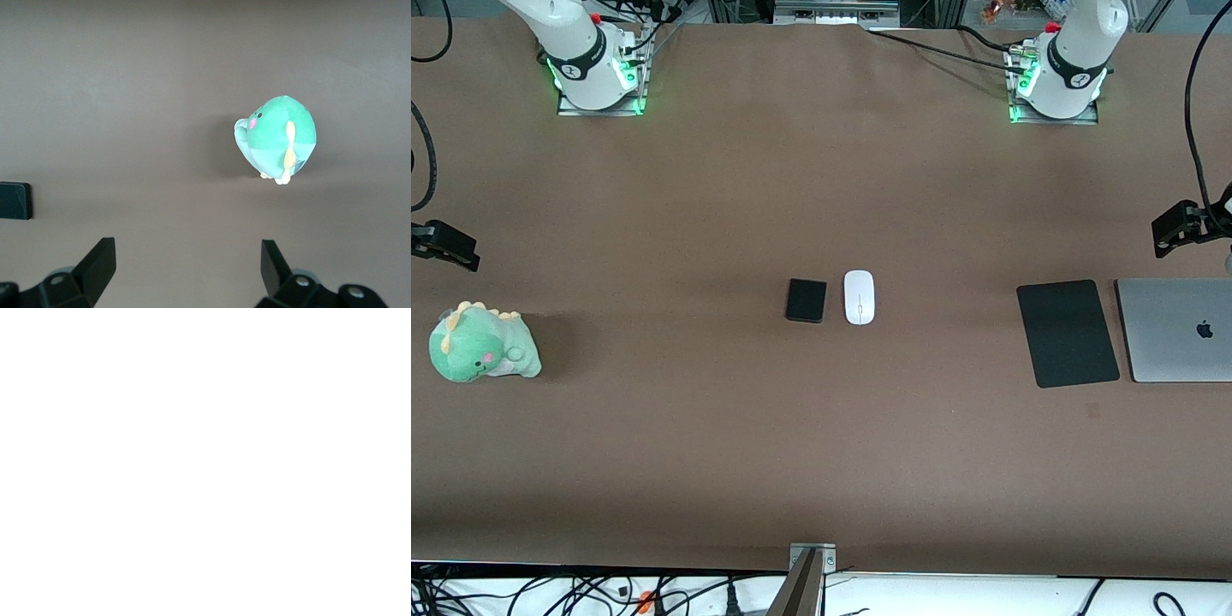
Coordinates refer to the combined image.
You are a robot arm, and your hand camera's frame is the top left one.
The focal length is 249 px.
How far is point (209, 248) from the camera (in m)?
0.566
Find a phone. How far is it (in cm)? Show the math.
Pixel: (15, 200)
Edges: (16, 182), (16, 219)
Span in the image = 219 - 182 = 37 px
Real span ~ 8.4 cm
Distance = focal length * real span / span in the image = 249 * 8.4 / 37 = 56.5 cm
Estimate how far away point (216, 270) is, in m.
0.573
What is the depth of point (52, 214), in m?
0.568
